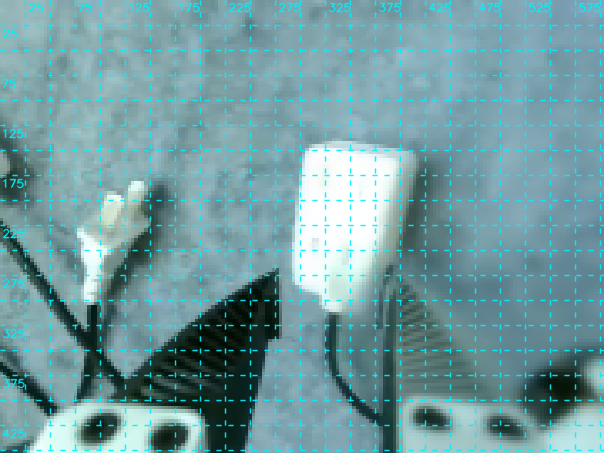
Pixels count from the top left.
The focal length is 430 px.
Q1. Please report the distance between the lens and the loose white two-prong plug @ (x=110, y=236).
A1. 14.4cm

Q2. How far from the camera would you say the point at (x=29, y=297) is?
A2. 18.0cm

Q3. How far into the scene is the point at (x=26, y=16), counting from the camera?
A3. 13.7cm

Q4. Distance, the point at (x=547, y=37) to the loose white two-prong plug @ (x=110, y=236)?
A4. 14.9cm

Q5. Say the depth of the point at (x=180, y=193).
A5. 15.5cm

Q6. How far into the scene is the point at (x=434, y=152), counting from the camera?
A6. 14.0cm

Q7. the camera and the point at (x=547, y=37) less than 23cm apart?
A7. yep

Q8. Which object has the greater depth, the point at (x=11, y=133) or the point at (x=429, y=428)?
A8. the point at (x=11, y=133)

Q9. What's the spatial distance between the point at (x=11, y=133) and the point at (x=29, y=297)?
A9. 7.0cm

